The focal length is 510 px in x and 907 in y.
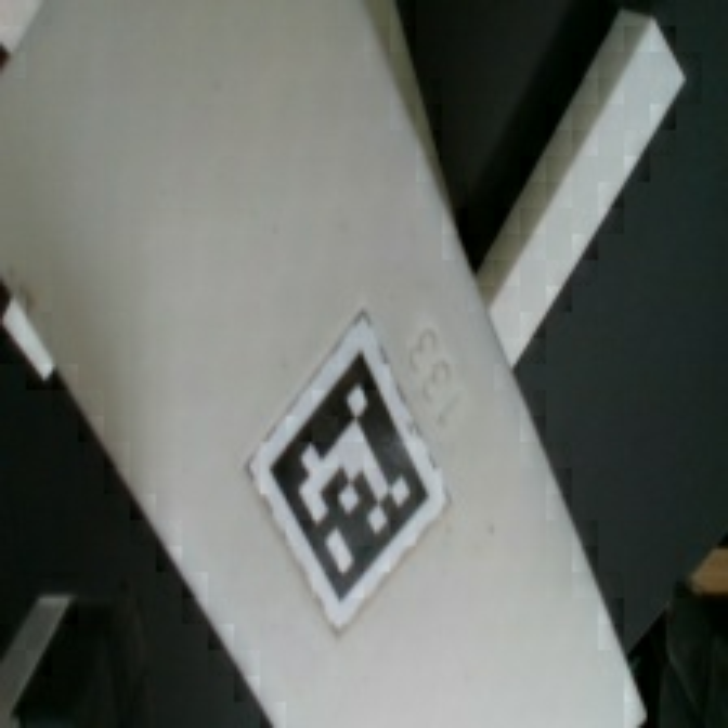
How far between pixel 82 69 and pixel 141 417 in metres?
0.03

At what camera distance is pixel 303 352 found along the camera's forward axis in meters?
0.08

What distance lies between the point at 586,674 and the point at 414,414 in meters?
0.05

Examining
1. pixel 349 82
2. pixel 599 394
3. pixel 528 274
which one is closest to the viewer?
pixel 349 82

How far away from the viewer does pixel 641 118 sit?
0.21m

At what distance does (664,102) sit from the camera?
0.21 metres

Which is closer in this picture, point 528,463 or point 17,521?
point 528,463

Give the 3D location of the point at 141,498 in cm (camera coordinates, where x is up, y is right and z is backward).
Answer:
(-1.3, -3.8, -8.7)

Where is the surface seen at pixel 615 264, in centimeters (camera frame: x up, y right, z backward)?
(2.6, 12.4, -25.8)

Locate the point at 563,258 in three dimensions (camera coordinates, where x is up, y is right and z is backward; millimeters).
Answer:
(25, 85, -226)

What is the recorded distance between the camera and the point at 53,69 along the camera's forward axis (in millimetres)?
72

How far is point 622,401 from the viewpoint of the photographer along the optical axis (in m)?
0.28

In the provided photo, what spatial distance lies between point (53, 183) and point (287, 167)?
1.34 inches

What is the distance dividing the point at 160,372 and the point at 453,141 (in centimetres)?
18.7

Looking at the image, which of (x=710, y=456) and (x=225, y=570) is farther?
(x=710, y=456)

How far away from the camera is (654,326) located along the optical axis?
266 mm

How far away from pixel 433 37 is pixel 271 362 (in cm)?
17.8

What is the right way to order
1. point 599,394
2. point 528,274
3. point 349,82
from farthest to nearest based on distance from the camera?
point 599,394 → point 528,274 → point 349,82

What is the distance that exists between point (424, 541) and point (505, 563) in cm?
1.5

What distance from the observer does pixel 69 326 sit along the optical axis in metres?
0.08

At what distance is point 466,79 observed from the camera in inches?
9.35

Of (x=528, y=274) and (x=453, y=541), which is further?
(x=528, y=274)

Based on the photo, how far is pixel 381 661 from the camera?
96 millimetres
